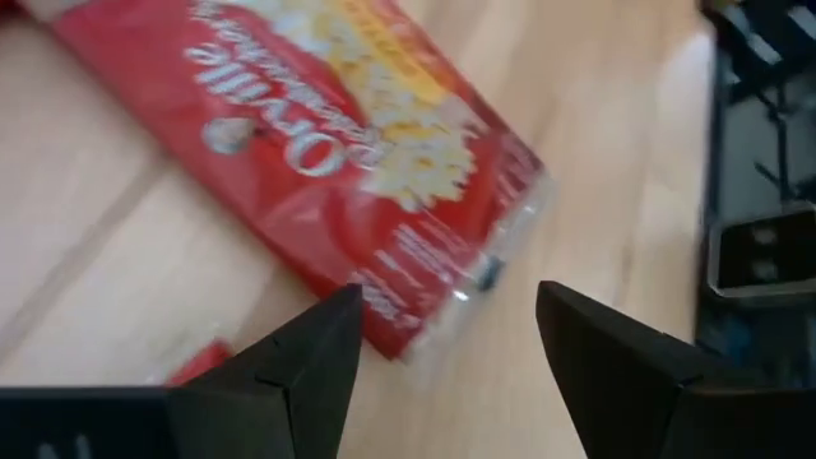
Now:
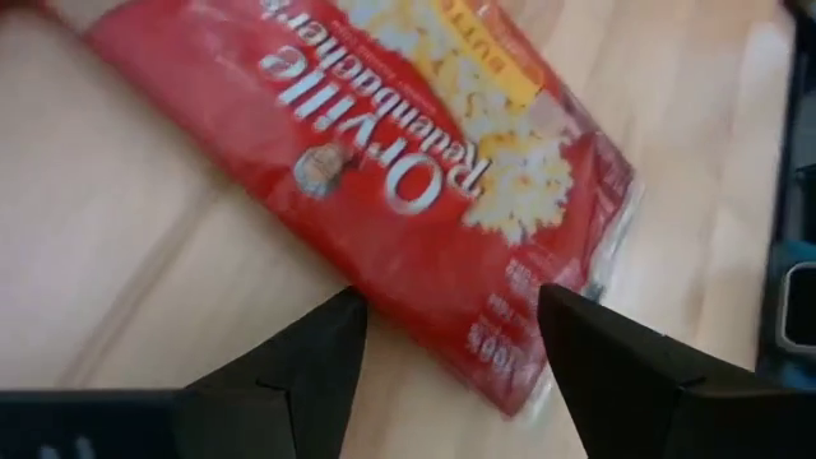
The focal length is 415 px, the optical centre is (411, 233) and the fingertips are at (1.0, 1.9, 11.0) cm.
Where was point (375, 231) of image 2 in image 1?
[278, 184]
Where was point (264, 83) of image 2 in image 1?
[184, 65]
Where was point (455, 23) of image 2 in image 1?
[371, 37]
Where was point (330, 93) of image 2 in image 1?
[245, 79]
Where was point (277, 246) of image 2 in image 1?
[193, 202]
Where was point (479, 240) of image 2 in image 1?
[375, 205]
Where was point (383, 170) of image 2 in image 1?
[288, 141]
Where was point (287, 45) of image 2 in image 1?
[210, 41]
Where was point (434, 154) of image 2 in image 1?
[338, 134]
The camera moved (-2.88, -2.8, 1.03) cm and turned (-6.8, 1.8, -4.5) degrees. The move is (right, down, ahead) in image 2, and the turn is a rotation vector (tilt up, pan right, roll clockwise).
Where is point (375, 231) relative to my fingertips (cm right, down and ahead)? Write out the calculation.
Same point in image 1: (278, 184)
Lens distortion: small
Corrected for the turn = (278, 184) rotated by (6.8, -1.8, 4.5) degrees = (267, 121)
Parallax in y = 121 − 231 = -110 px
Pixels from centre = 121 − 233 = -112 px
Depth = (focal length × move down − pixels from centre × move ahead) / parallax = (415 × (-2.8) − (-112) × 1.03) / (-110) = (-1162 − (-115.36)) / (-110) = -1046.64 / (-110) = 9.5 cm
Right of the camera = (x − centre x) × depth / focal length = (375 − 411) × 9.5 / 415 = -0.8 cm
Down from the camera = (y − centre y) × depth / focal length = (231 − 233) × 9.5 / 415 = 0.0 cm
Offset = (right, down, depth) − fingertips = (-0.8, 0.0, 9.5) − (1.0, 1.9, 11.0) = (-1.8, -1.9, -1.5) cm
Between the fingers? no
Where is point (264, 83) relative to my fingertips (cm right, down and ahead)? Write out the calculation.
Same point in image 1: (184, 65)
Lens distortion: small
Corrected for the turn = (184, 65) rotated by (6.8, -1.8, 4.5) degrees = (169, -19)
Parallax in y = -19 − 83 = -102 px
Pixels from centre = -19 − 233 = -252 px
Depth = (focal length × move down − pixels from centre × move ahead) / parallax = (415 × (-2.8) − (-252) × 1.03) / (-102) = (-1162 − (-259.56)) / (-102) = -902.44 / (-102) = 8.8 cm
Right of the camera = (x − centre x) × depth / focal length = (264 − 411) × 8.8 / 415 = -3.1 cm
Down from the camera = (y − centre y) × depth / focal length = (83 − 233) × 8.8 / 415 = -3.2 cm
Offset = (right, down, depth) − fingertips = (-3.1, -3.2, 8.8) − (1.0, 1.9, 11.0) = (-4.1, -5.1, -2.2) cm
Between the fingers? no
